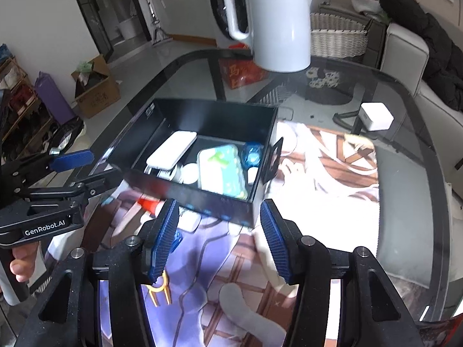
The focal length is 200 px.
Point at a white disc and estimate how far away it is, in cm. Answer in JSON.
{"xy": [191, 174], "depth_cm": 25.0}
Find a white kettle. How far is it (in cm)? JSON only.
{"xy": [277, 20], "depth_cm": 30.6}
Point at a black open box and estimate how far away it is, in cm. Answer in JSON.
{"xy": [197, 194], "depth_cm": 16.7}
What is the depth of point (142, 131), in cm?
25.4
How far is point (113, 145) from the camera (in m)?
0.328
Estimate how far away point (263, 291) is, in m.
0.154
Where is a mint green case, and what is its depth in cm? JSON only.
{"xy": [221, 170], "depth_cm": 22.8}
